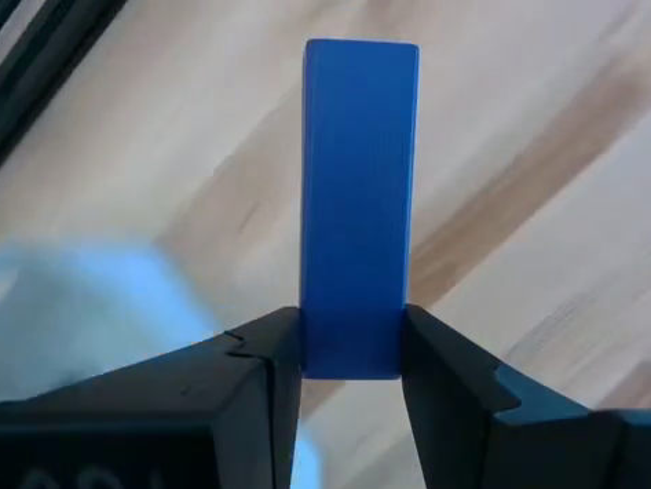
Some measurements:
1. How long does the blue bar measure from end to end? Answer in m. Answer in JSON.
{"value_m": 0.075}
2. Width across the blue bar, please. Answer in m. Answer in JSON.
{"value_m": 0.024}
